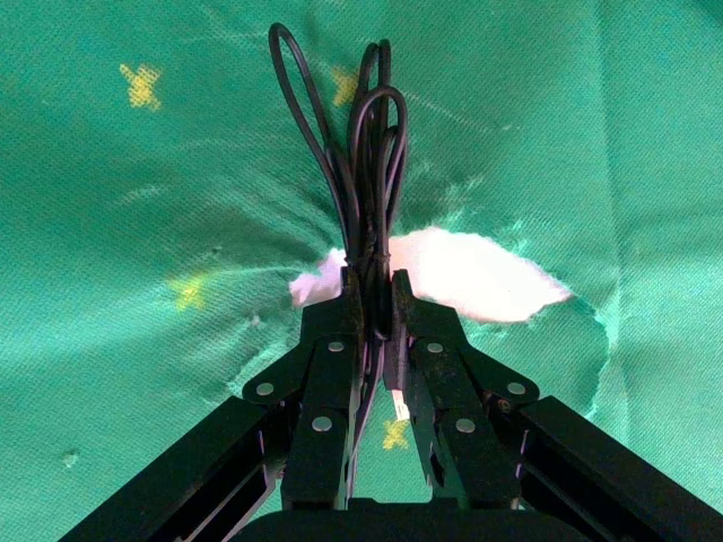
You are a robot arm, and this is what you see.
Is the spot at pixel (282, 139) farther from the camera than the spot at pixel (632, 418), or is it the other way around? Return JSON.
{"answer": "spot at pixel (632, 418)"}
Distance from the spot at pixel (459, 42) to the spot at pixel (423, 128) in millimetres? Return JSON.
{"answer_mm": 31}
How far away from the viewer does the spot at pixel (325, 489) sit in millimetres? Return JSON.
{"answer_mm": 75}
